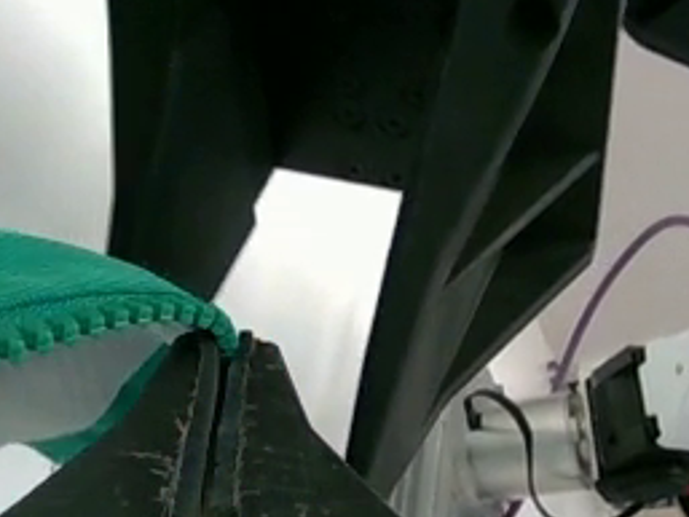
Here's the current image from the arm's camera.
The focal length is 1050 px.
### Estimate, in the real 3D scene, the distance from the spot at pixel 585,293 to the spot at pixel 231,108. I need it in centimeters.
85.5 cm

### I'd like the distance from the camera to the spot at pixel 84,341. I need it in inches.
5.2 in

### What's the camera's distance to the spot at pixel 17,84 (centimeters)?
35.2 cm

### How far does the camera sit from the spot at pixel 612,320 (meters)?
1.036 m

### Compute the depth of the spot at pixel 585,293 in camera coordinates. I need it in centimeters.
102.2 cm

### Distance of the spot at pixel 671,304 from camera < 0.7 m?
no

